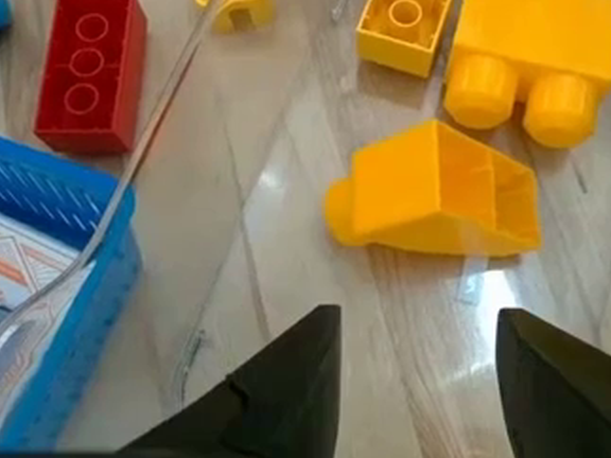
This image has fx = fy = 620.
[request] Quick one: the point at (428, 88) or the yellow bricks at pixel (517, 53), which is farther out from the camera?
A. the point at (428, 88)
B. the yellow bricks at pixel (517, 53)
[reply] A.
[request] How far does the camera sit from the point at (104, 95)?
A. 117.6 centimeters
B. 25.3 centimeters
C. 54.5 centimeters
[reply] B.
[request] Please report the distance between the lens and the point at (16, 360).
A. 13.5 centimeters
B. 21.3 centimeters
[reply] B.
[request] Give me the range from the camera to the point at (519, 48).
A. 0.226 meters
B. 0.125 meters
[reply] A.
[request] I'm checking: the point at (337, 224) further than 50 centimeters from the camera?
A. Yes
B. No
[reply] B.
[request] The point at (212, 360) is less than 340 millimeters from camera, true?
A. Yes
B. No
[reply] A.
